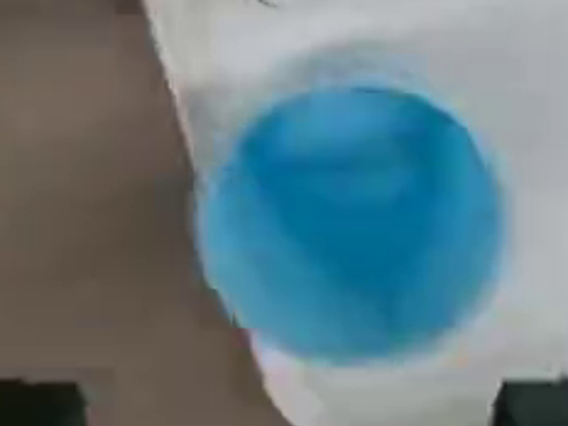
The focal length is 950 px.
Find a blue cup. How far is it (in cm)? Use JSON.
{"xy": [353, 201], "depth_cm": 24.9}
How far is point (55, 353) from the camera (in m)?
0.331
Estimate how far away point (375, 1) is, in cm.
29.9
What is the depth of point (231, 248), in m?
0.232
